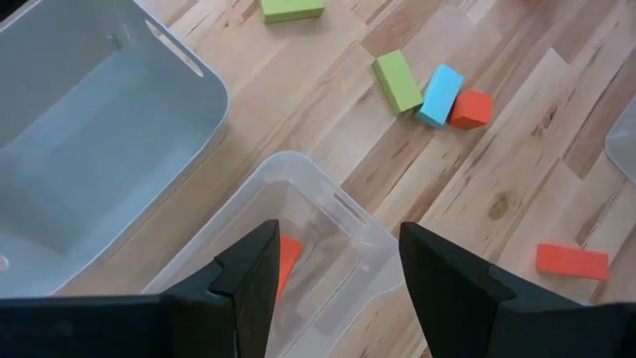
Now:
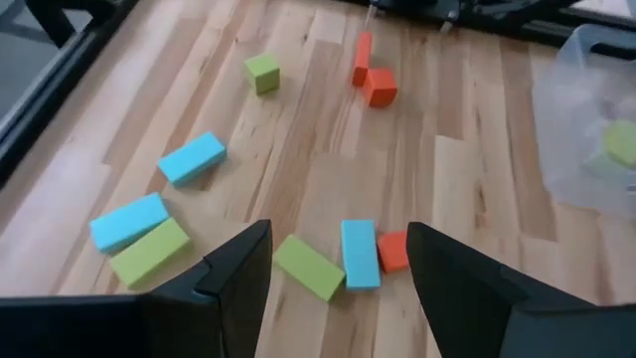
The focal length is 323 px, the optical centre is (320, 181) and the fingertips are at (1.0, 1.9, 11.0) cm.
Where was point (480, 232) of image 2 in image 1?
[532, 139]
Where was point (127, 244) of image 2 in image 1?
out of view
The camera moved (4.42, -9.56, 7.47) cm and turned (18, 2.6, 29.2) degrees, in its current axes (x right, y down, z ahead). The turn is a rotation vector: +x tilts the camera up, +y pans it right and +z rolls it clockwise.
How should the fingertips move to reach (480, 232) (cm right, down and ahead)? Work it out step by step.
In image 1: (532, 139)
Lens distortion: small
With the camera's turn undone = (532, 139) rotated by (-18, -2.6, -29.2) degrees = (485, 147)
Shift in y = 147 - 232 = -85 px
Pixels from centre = 147 - 181 = -34 px
Depth = (focal length * move down - pixels from centre * move ahead) / shift = (323 * (-9.56) - (-34) * 7.47) / (-85) = (-3087.88 - (-253.98)) / (-85) = -2833.9 / (-85) = 33.3 cm
Right of the camera ≈ 16.6 cm
Down from the camera ≈ 5.3 cm
Offset = (right, down, depth) - fingertips = (16.6, 5.3, 33.3) - (1.0, 1.9, 11.0) = (15.6, 3.4, 22.3) cm
Would the fingertips close on that exact spot? no
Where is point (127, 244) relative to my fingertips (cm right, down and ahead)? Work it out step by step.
In image 1: out of view, so can't triangulate
Depth by eye ≈ 28.2 cm
Right of the camera = (x - centre x) * depth / focal length = (127 - 320) * 28.2 / 323 = -16.9 cm
Down from the camera = (y - centre y) * depth / focal length = (244 - 181) * 28.2 / 323 = 5.5 cm
Offset = (right, down, depth) - fingertips = (-16.9, 5.5, 28.2) - (1.0, 1.9, 11.0) = (-17.9, 3.6, 17.2) cm
Would the fingertips close on that exact spot? no
